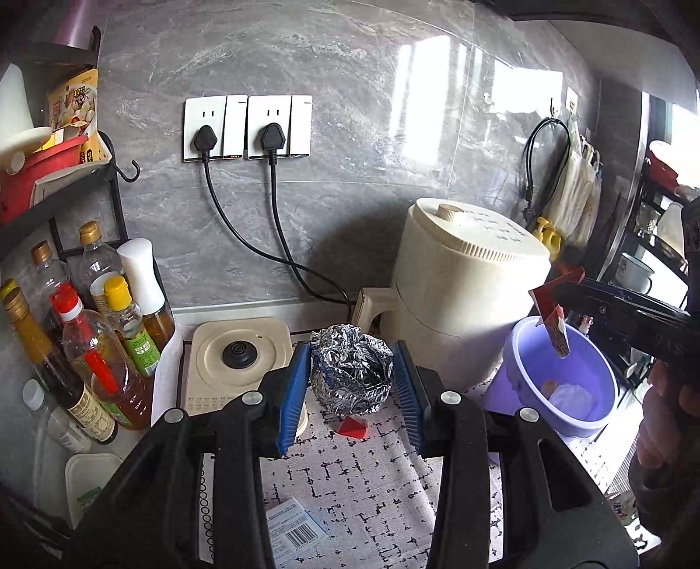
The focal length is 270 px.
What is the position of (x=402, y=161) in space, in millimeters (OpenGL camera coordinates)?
(85, 193, -401)

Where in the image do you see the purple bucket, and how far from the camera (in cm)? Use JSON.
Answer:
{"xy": [565, 372], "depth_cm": 30.7}

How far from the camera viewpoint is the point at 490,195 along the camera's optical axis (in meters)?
0.494

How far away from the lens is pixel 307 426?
331 mm

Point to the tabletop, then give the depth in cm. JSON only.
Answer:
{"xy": [359, 477], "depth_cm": 27.4}

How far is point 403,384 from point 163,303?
0.391 meters

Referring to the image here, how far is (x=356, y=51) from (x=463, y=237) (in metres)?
0.300

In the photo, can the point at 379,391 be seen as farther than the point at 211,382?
No

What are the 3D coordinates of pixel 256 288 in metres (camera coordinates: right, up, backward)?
(-0.160, -0.014, -0.446)

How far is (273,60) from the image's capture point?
0.256 metres

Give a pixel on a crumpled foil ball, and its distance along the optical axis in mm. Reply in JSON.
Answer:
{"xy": [352, 372], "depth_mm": 118}

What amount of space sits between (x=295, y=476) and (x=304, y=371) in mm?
265

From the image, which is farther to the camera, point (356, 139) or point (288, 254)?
point (288, 254)

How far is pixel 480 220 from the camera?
14.01 inches

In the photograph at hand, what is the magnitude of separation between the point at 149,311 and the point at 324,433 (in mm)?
307

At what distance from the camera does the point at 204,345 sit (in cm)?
38.5

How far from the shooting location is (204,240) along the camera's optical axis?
36.8 centimetres

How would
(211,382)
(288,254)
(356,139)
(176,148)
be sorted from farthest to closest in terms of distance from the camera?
1. (288,254)
2. (356,139)
3. (211,382)
4. (176,148)

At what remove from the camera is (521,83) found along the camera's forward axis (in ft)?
1.175

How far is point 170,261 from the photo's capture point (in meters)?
0.363
